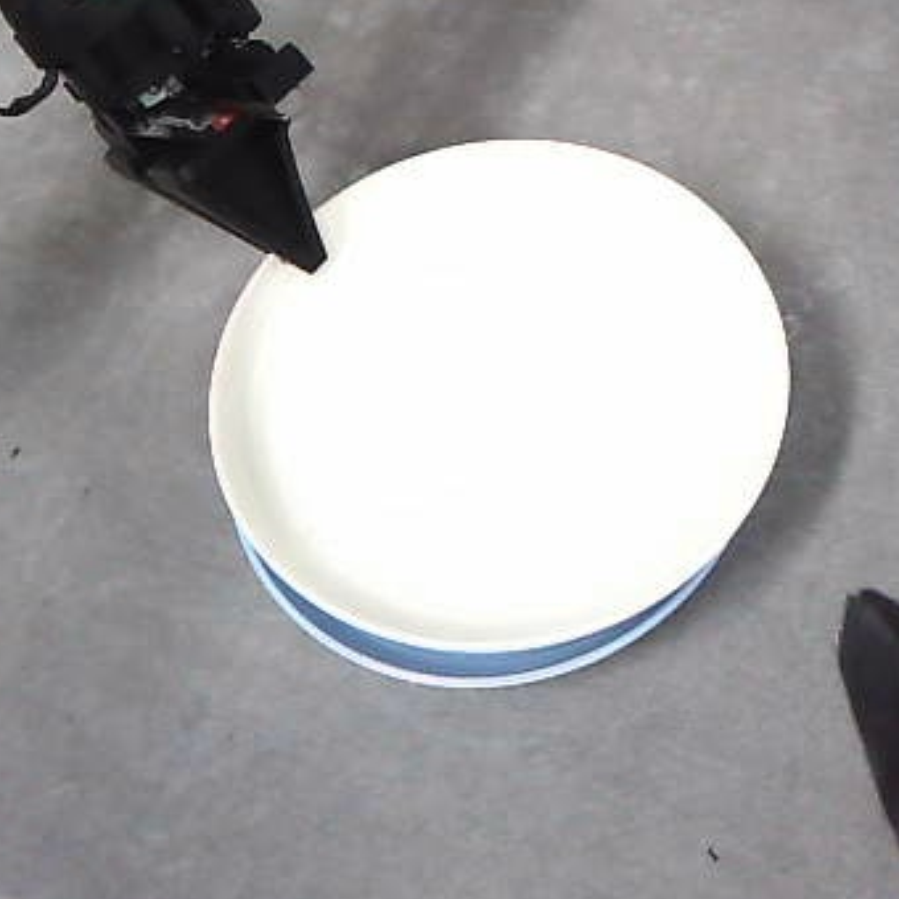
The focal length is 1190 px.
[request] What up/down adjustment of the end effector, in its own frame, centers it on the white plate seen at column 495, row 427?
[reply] It's 11.1 centimetres down in the gripper's frame.
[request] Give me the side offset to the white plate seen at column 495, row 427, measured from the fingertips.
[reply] My estimate is 3.3 centimetres right.
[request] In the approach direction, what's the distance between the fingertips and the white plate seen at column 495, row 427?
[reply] Close to 28.5 centimetres.
